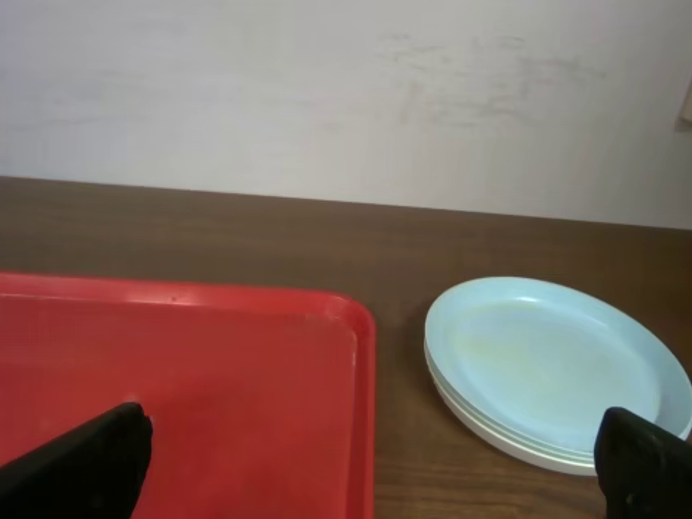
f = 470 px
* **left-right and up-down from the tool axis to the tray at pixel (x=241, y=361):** 4 inches left; 6 inches down
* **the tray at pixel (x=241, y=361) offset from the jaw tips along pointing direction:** 8 inches
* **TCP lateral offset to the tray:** 4 inches left
